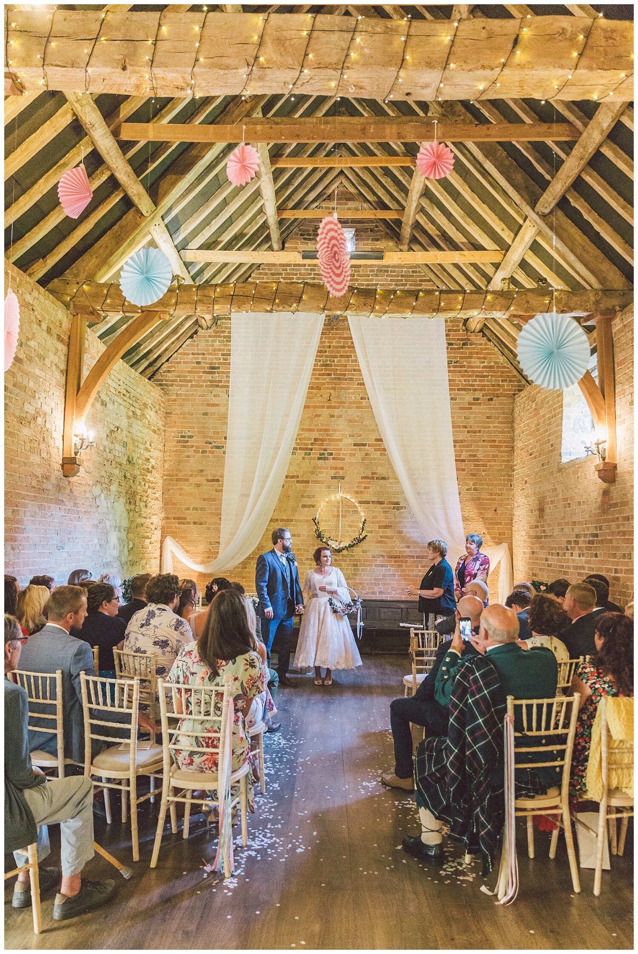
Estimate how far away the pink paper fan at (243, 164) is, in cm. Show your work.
Edge pixels: (242, 143), (242, 185)
Real span ≈ 23.6 cm
Span in the image = 185 - 143 = 42 px
Focal length ≈ 680 px
Depth = focal length · real span / span in the image = 680 · 23.6 / 42 = 382.1 cm
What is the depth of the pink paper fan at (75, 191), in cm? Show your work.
Edge pixels: (66, 171), (80, 214)
Real span ≈ 26.2 cm
Span in the image = √((80 - 66)² + (214 - 171)²) = 45 px
Depth = focal length · real span / span in the image = 680 · 26.2 / 45 = 395.9 cm
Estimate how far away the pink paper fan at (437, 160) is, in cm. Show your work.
Edge pixels: (435, 140), (435, 179)
Real span ≈ 23.6 cm
Span in the image = 179 - 140 = 39 px
Depth = focal length · real span / span in the image = 680 · 23.6 / 39 = 411.5 cm
